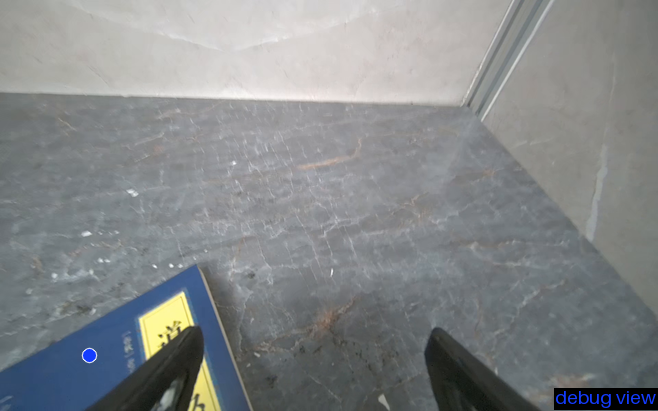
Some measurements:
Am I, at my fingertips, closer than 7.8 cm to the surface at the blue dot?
no

